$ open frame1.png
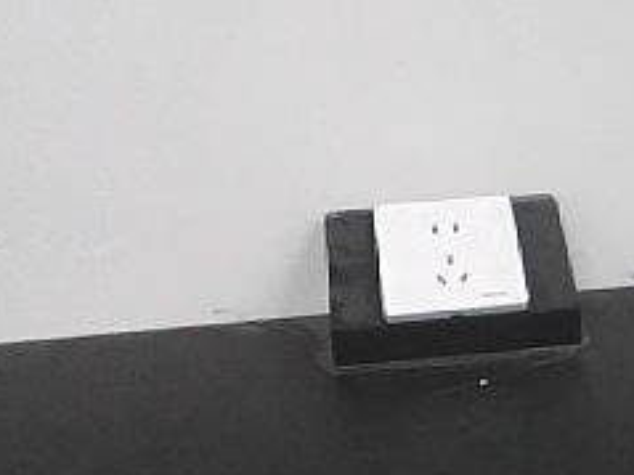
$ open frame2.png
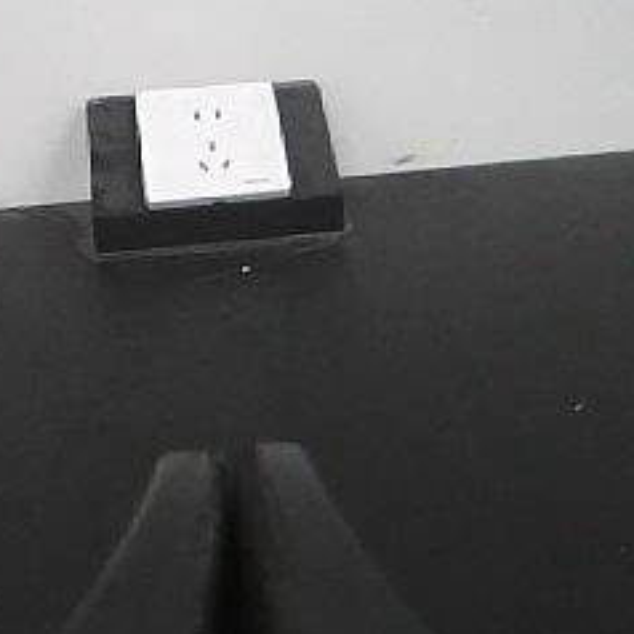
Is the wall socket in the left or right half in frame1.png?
right
